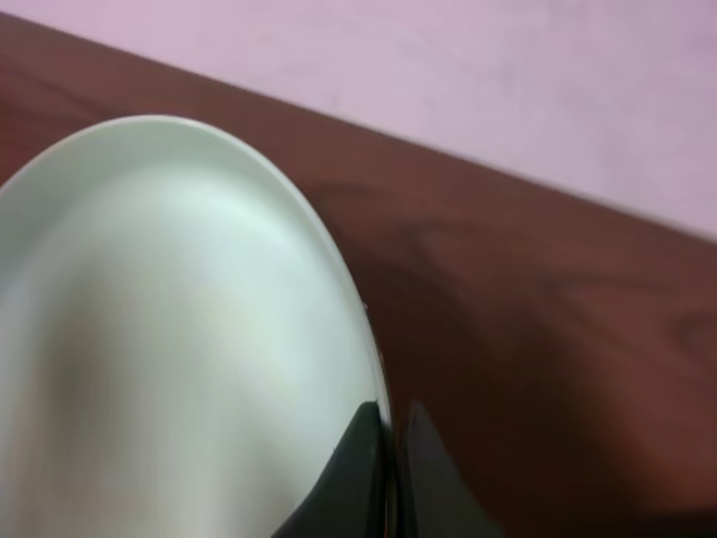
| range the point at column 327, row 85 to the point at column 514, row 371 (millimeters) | 295 |
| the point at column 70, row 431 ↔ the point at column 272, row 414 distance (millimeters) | 68 |
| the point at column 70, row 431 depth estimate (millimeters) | 143 |
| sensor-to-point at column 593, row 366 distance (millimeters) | 314 |
